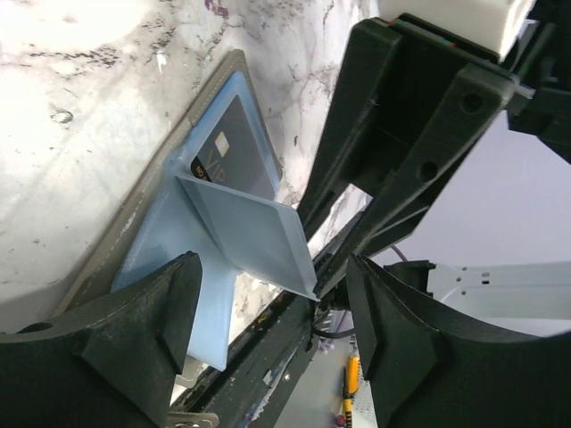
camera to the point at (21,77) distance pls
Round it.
10 cm.

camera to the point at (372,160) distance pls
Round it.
20 cm.

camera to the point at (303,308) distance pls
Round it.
41 cm.

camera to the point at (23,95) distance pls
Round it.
10 cm.

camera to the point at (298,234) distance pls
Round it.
15 cm.

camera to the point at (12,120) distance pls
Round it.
10 cm.

